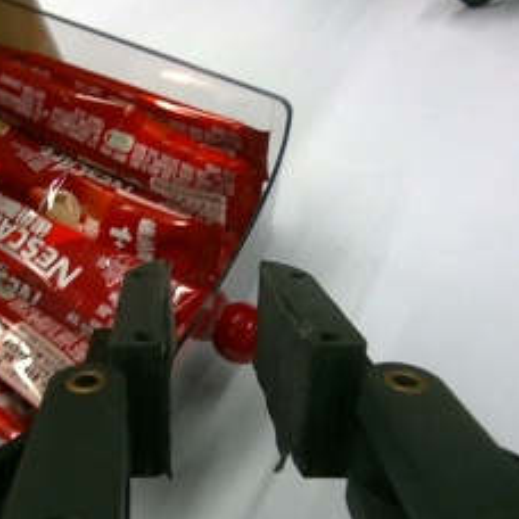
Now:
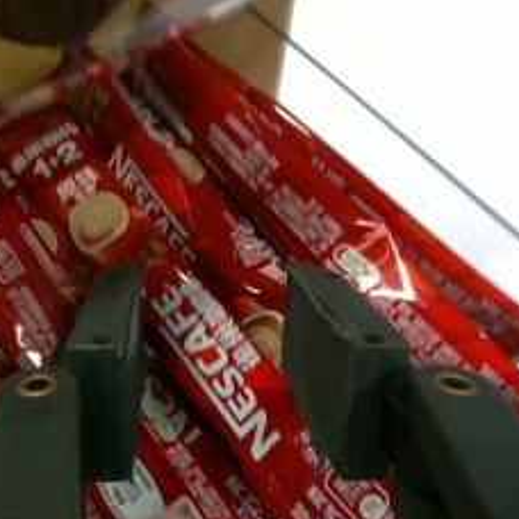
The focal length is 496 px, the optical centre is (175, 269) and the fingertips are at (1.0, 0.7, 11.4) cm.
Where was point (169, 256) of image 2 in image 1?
out of view
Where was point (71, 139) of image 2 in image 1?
out of view
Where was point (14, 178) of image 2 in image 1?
out of view
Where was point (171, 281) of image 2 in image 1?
out of view
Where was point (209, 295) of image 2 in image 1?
[7, 198]
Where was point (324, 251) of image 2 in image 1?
[97, 141]
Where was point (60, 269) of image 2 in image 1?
out of view
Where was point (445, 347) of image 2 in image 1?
[183, 165]
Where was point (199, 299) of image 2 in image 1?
[0, 204]
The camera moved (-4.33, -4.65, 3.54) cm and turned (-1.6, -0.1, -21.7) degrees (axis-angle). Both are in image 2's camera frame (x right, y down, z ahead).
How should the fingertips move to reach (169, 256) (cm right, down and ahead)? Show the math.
Same point in image 1: out of view, so can't triangulate
Estimated depth ≈ 11.3 cm
Right of the camera = (x - centre x) · depth / focal length = (169 - 175) · 11.3 / 496 = -0.1 cm
Down from the camera = (y - centre y) · depth / focal length = (256 - 269) · 11.3 / 496 = -0.3 cm
Offset = (right, down, depth) - fingertips = (-0.1, -0.3, 11.3) - (1.0, 0.7, 11.4) = (-1.1, -1.0, -0.1) cm
If I closed now, would that point be between the fingertips? maybe
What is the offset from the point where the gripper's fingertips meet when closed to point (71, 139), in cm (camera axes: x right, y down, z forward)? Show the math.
Same point in image 1: out of view, so can't triangulate
Estimated depth ≈ 12.5 cm
Right of the camera = (x - centre x) · depth / focal length = (71 - 175) · 12.5 / 496 = -2.6 cm
Down from the camera = (y - centre y) · depth / focal length = (139 - 269) · 12.5 / 496 = -3.3 cm
Offset = (right, down, depth) - fingertips = (-2.6, -3.3, 12.5) - (1.0, 0.7, 11.4) = (-3.6, -4.0, 1.1) cm
If I closed now, would that point be between the fingertips? no
